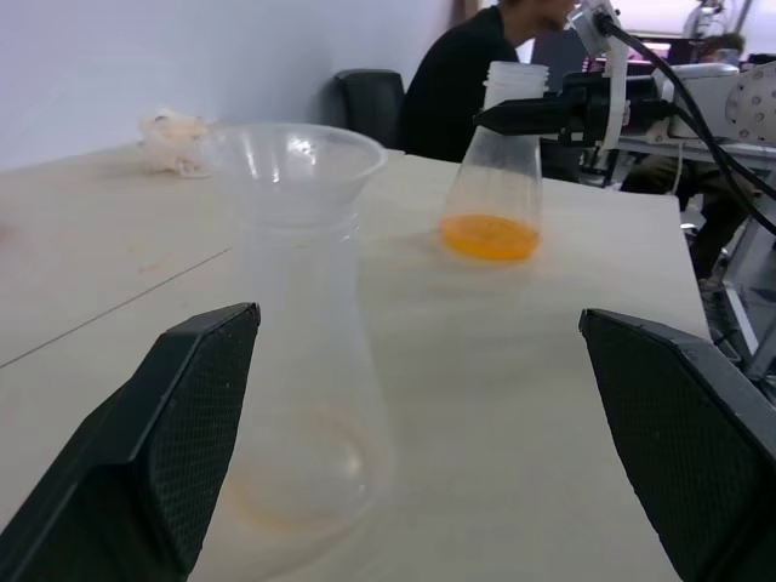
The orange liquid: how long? 8.9 cm
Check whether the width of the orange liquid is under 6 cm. Yes
